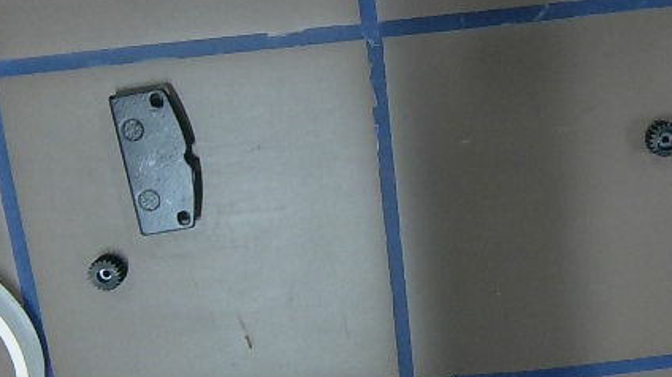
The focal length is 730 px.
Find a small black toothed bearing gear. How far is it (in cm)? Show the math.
Position in the image: (106, 271)
Opposite edges: (93, 285), (121, 257)
Size in pixels = √((121 − 93)² + (285 − 257)²) = 40 px
Physical size ≈ 2.4 cm
Depth = focal length × physical size / size in pixels = 730 × 2.4 / 40 = 43.8 cm
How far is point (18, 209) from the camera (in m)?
0.469
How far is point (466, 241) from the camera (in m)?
0.476
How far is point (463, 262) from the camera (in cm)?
47.9
